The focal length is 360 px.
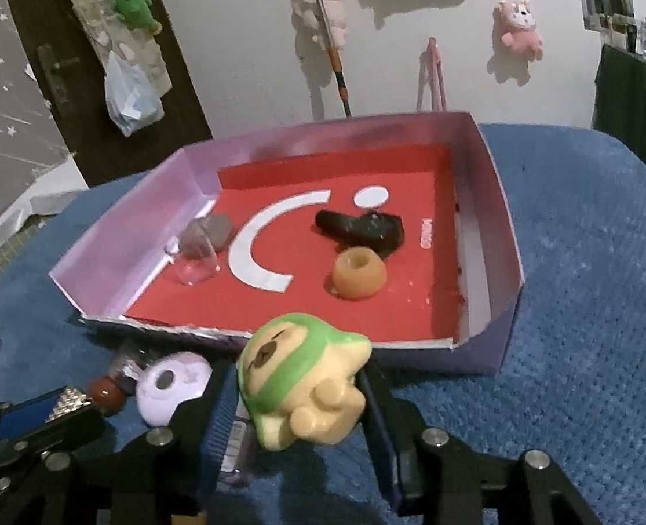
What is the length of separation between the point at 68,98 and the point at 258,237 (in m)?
0.971

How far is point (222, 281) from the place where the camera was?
0.279 m

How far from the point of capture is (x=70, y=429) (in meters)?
0.123

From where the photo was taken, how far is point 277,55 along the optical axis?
131.1cm

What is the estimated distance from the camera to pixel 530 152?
1.141 feet

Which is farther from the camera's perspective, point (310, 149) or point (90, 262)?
point (310, 149)

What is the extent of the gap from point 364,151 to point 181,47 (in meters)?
1.479

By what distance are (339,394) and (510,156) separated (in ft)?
1.184

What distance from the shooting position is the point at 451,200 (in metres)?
0.289

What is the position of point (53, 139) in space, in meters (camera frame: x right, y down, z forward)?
(-0.716, -0.348, 0.715)

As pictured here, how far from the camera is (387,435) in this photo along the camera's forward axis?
77 mm

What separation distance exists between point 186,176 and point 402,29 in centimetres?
120.7

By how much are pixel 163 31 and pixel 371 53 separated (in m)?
0.888

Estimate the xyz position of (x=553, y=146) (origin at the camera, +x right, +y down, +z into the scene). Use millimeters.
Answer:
(281, -143, 349)

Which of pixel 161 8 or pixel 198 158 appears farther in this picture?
pixel 161 8

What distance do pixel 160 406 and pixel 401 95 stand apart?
146.3 centimetres

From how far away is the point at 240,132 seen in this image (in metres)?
1.588

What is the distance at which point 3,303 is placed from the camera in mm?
360

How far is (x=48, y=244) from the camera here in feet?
1.533

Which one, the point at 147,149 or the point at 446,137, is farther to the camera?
the point at 147,149

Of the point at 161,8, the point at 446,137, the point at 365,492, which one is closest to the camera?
the point at 365,492

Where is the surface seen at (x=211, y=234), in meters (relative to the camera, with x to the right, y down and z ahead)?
(-0.100, -0.026, 0.308)

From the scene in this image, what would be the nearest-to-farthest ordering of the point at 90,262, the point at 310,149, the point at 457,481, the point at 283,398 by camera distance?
the point at 457,481
the point at 283,398
the point at 90,262
the point at 310,149
